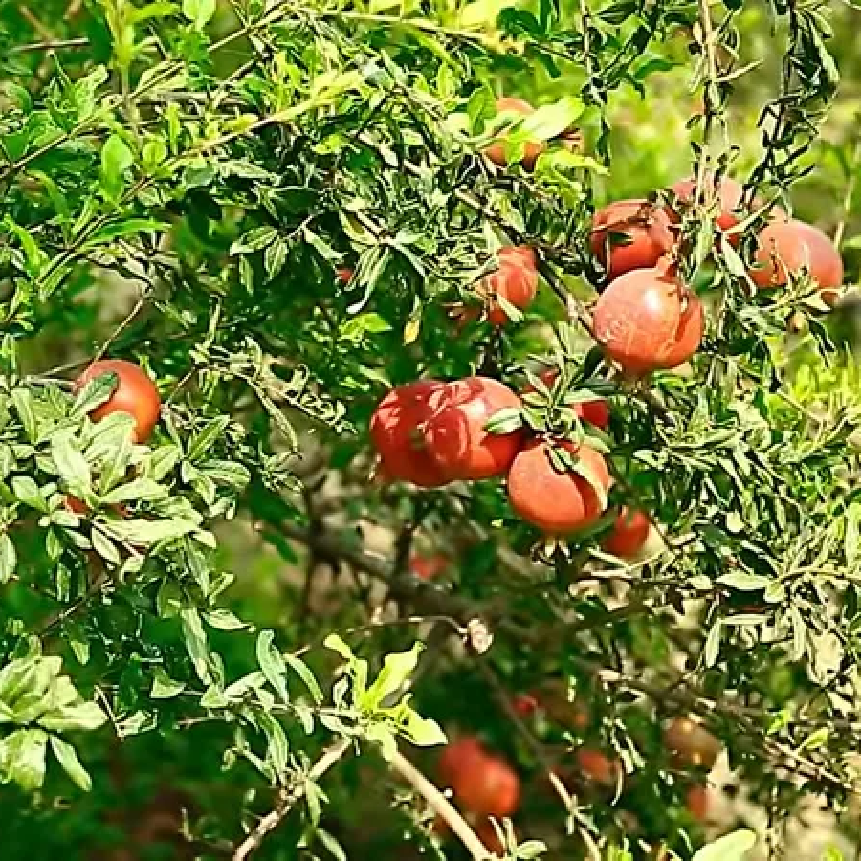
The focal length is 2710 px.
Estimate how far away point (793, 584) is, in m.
2.03
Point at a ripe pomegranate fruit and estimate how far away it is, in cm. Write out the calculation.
Location: (649, 320)
Edges: (594, 331), (703, 309)
Size in the image = √((703 − 594)² + (331 − 309)²) = 111 px
Actual size ≈ 8.0 cm
Distance = focal length × actual size / size in the image = 2710 × 8.0 / 111 = 195.3 cm
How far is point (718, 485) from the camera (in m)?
2.04
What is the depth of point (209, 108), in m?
1.98
